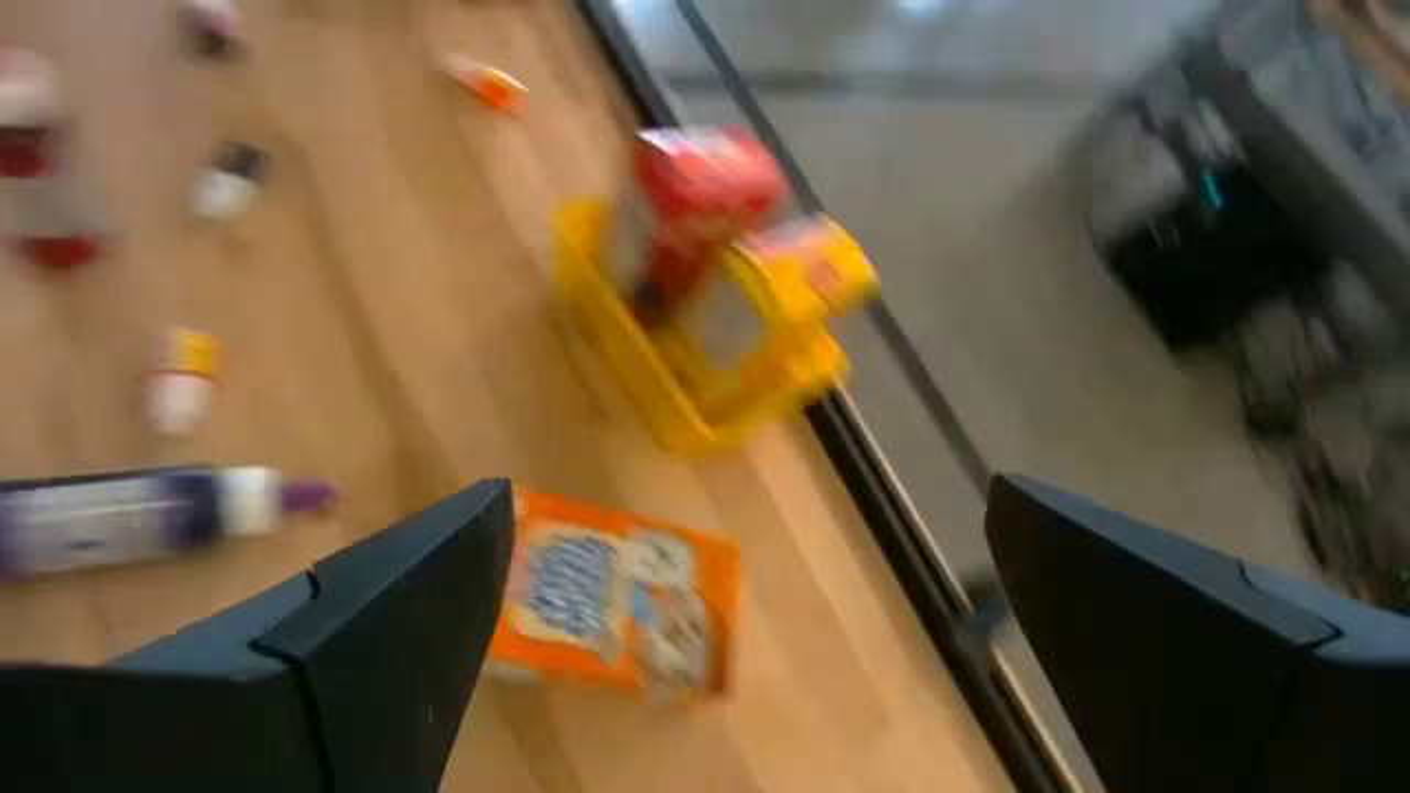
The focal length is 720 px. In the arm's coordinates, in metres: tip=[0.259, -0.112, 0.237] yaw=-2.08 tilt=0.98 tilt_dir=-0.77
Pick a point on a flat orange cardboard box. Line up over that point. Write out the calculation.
Flat orange cardboard box: at (613, 595)
Where the gripper would land: (515, 724)
Offset right in the image ≈ 0.028 m
Offset up in the image ≈ 0.048 m
Image right, in the arm's axes = (cos(yaw), sin(yaw)) = (cos(-2.08), sin(-2.08)) = (-0.487, -0.873)
Image up, in the arm's axes = (-sin(yaw), cos(yaw)) = (0.873, -0.487)
Move = offset right × image right + offset up × image up = 0.028 × (-0.487, -0.873) + 0.048 × (0.873, -0.487) = (0.028, -0.048) m
Goal = tip + move = (0.259, -0.112) + (0.028, -0.048) = (0.287, -0.160) m
Distance to move = √(0.028² + (-0.048)²) = 0.056 m
Lined up to begin with (within 0.02 m)? 0.056 ≥ 0.02, so no
